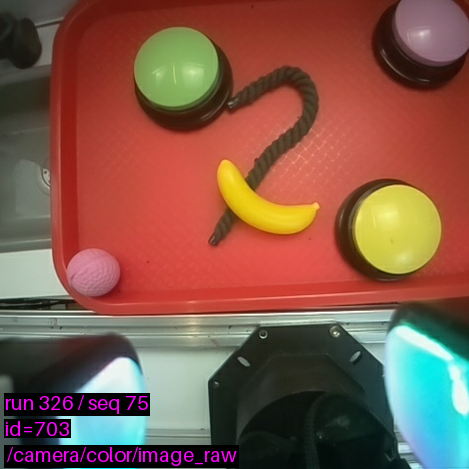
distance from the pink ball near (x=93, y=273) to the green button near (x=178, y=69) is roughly 174 millimetres
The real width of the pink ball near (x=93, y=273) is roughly 39 millimetres.
